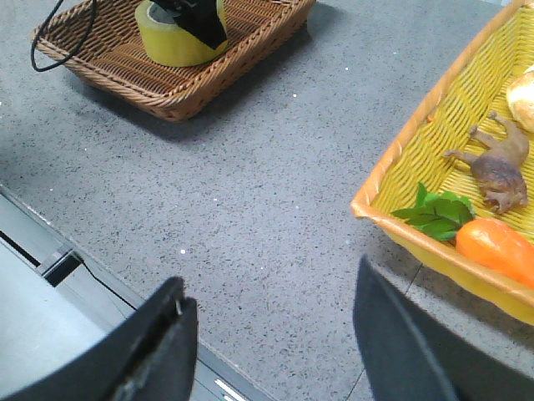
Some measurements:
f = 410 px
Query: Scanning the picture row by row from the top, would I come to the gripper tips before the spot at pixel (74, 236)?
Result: no
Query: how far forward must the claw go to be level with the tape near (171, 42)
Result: 42.8cm
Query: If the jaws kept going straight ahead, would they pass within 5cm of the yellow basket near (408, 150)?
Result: no
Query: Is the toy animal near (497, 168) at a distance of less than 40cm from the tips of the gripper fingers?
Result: yes
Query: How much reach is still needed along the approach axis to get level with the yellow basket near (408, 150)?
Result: 24.1cm
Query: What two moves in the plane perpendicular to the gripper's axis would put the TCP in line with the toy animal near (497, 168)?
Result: 19.6cm right and 3.6cm down
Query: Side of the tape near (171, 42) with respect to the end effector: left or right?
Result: left
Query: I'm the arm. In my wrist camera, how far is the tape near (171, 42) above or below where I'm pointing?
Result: 6.4cm up
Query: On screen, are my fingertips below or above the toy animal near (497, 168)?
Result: below
